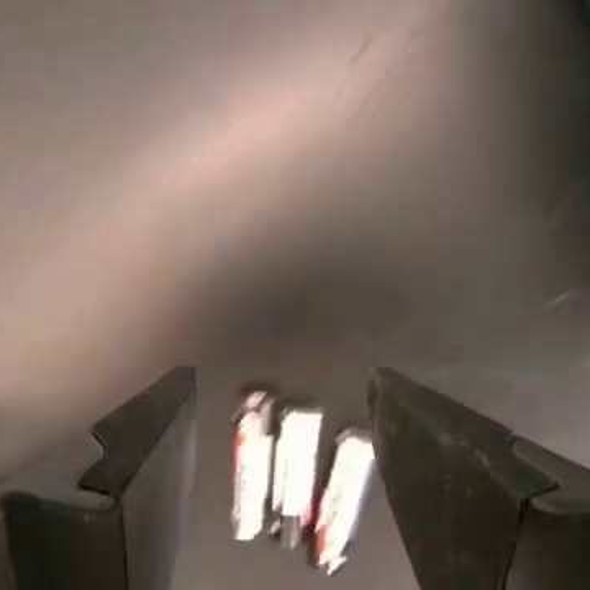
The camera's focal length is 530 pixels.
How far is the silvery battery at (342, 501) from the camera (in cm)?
19.9
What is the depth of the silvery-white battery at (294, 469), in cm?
21.0
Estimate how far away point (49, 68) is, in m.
0.190
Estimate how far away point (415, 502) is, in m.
0.082
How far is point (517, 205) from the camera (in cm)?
18.4
